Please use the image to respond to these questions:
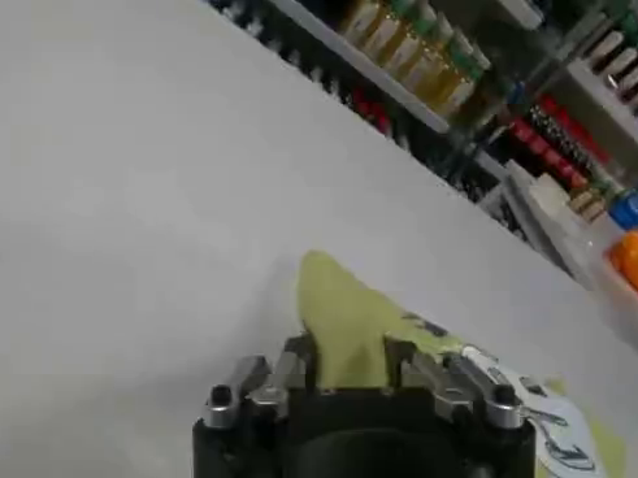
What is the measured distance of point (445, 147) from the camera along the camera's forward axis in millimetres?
1289

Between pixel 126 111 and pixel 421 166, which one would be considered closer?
pixel 126 111

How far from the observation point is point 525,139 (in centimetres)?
134.4

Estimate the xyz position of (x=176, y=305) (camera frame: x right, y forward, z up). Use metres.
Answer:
(-0.067, 0.200, -0.031)

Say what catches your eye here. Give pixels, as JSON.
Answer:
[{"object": "yellow-green cloth", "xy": [355, 312]}]

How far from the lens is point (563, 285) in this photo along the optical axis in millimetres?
653

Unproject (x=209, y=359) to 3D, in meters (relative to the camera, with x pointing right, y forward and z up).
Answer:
(-0.049, 0.193, -0.054)

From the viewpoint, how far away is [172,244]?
0.733 ft

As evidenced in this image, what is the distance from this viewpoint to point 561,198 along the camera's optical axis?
1.13 meters

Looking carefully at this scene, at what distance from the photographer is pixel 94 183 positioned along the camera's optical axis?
218 millimetres

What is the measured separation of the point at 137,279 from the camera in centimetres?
19.7

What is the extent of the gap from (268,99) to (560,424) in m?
0.36

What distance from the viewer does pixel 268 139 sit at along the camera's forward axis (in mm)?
368

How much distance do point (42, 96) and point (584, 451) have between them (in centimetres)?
37.1

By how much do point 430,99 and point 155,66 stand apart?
3.554ft

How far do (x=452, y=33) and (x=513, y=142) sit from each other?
0.41 m

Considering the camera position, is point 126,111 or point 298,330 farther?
point 126,111

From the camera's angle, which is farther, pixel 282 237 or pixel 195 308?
pixel 282 237
